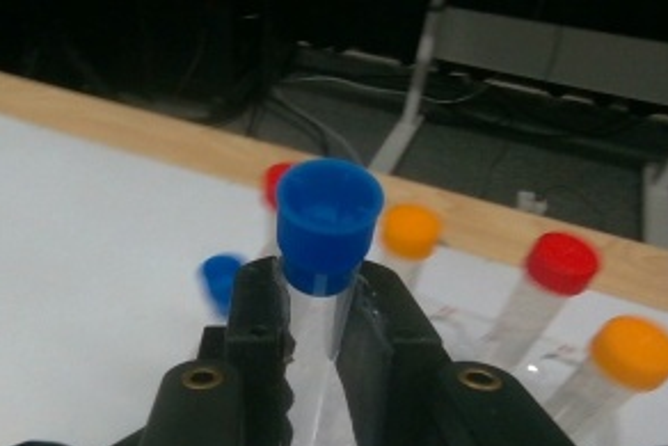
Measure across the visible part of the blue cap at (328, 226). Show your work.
True size ≈ 1.2 cm
Edges: (277, 226), (374, 226)
Size in pixels = 374 - 277 = 97 px
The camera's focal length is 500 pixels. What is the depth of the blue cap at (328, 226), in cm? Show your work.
Distance = focal length · true size / size in pixels = 500 · 1.2 / 97 = 6.2 cm
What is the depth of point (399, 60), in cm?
200.2
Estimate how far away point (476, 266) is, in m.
0.34
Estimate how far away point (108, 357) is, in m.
0.28
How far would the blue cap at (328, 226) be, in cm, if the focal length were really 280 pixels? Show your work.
Distance = focal length · true size / size in pixels = 280 · 1.2 / 97 = 3.5 cm
